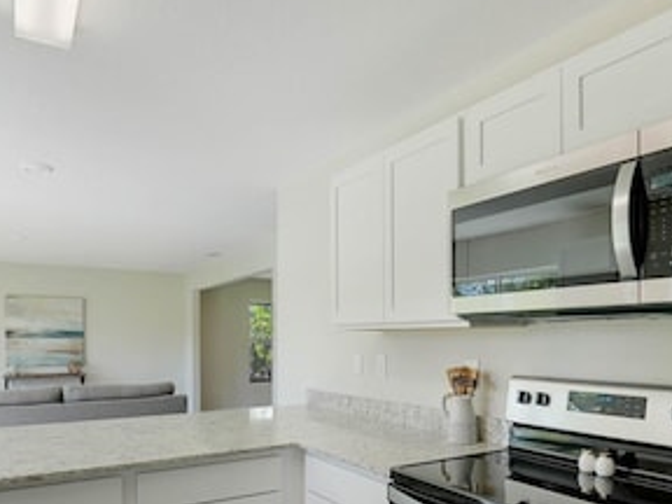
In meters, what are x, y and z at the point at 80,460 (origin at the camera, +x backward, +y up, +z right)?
(-1.74, -0.72, -0.87)

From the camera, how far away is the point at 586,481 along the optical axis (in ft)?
4.74

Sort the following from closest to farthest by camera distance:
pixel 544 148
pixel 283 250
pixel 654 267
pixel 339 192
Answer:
pixel 654 267 < pixel 544 148 < pixel 339 192 < pixel 283 250

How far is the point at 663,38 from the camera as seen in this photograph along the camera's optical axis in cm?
148

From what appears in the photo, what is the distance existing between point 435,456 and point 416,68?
1.51m

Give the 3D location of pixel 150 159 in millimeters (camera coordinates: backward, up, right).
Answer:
(-3339, 496, -1086)

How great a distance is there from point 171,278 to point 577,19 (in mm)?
7531

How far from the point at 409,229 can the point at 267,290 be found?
6.63 metres

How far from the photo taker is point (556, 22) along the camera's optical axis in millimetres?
1976

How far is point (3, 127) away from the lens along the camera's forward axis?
283 cm

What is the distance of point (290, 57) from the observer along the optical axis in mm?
2207

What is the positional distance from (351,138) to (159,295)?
6.15m

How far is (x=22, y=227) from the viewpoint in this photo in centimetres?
521

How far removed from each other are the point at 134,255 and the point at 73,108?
4.44 metres

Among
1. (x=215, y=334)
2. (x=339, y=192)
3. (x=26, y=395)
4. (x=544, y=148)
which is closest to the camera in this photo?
(x=544, y=148)

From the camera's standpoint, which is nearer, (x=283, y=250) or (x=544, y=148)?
(x=544, y=148)

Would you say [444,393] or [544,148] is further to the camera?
[444,393]

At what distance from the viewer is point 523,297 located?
162cm

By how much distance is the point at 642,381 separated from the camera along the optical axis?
1.60 meters

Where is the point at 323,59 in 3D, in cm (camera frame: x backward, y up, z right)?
(-223, 70, -4)

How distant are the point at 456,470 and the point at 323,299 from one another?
1733 millimetres

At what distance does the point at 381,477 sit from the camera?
5.48 ft
